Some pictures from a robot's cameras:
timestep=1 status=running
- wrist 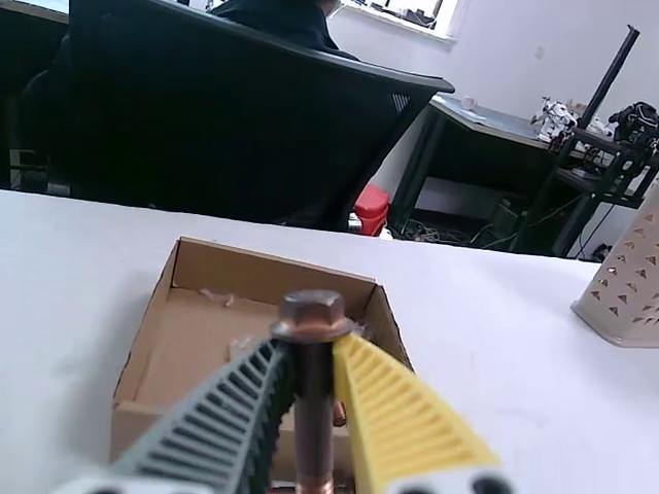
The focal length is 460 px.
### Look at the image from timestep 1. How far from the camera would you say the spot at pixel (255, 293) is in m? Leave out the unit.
0.374

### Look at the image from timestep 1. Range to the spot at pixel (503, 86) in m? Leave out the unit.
2.085

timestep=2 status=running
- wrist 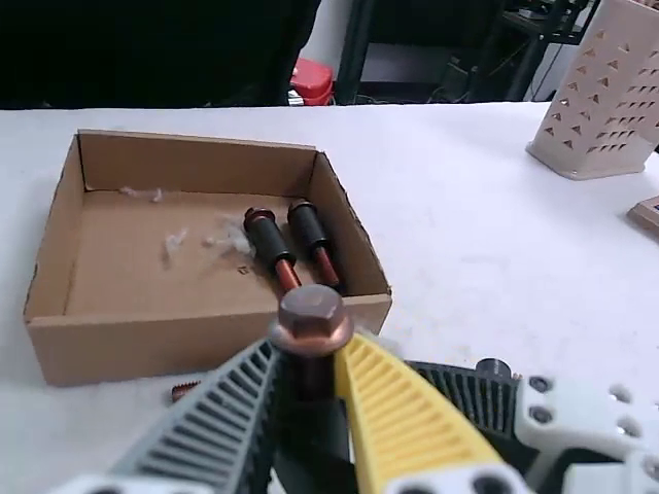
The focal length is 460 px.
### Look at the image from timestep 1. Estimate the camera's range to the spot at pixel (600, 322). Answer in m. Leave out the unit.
0.506

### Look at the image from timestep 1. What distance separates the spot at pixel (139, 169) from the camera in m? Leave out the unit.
0.629

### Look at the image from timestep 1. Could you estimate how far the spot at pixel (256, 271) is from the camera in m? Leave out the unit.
0.365

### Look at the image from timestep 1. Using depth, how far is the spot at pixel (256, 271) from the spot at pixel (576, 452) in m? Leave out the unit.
0.267

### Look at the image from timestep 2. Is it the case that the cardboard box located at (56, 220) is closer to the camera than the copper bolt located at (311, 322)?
nope

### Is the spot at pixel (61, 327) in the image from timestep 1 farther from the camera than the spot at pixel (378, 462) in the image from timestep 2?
yep

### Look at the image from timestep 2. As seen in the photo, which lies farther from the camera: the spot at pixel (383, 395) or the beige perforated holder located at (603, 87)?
beige perforated holder located at (603, 87)

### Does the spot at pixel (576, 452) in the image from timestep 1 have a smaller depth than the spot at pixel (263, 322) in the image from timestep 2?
nope

